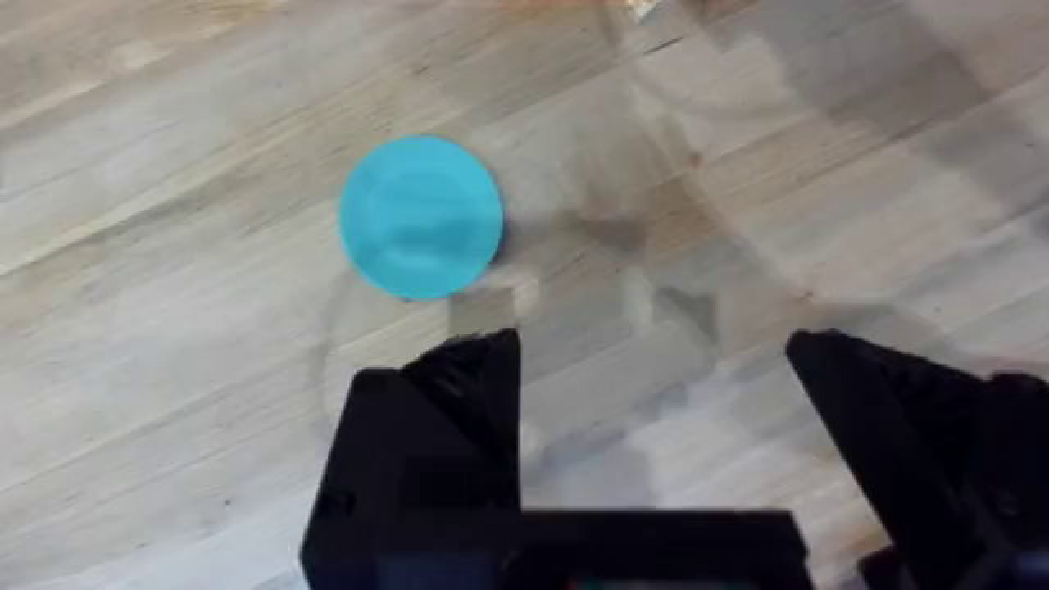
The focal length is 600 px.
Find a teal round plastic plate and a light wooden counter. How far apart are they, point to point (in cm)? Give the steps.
Teal round plastic plate: pixel (420, 213), depth ≈ 42.3 cm
Light wooden counter: pixel (181, 408), depth ≈ 42.4 cm
Offset in the image plane ≈ 21.9 cm
Depth offset = 42.4 − 42.3 = 0.1 cm
Total distance = √(offset in the image plane² + depth offset²) = √(21.9² + 0.1²) = 21.9 cm
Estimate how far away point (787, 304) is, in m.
0.44
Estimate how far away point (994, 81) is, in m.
0.44
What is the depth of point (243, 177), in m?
0.42
